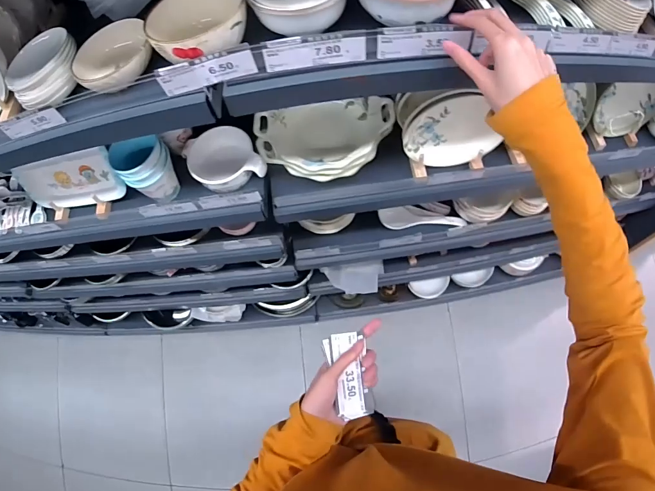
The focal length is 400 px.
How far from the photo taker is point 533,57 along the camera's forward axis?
0.279 m

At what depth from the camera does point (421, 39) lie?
1.138 ft

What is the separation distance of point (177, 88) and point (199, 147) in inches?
10.92

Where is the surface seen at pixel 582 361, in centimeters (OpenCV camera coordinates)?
(25.1, 12.1, 31.9)

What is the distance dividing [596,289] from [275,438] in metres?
0.381

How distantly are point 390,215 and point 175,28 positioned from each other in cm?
65.5

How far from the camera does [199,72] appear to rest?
0.346m

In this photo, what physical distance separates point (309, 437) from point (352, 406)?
0.219 feet

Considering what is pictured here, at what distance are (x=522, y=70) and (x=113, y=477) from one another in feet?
6.322

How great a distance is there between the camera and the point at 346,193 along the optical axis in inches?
25.47

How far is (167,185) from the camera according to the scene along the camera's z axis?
0.595 m

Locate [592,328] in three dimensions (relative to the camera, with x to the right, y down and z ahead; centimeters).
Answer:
(26.7, 9.1, 32.7)

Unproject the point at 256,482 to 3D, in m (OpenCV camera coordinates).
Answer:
(-0.081, 0.289, 0.409)

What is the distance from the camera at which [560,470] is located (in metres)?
0.275

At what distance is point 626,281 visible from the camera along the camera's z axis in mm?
295

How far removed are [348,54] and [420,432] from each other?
57.2 centimetres

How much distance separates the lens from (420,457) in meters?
0.404

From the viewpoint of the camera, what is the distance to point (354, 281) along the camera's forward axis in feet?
3.659
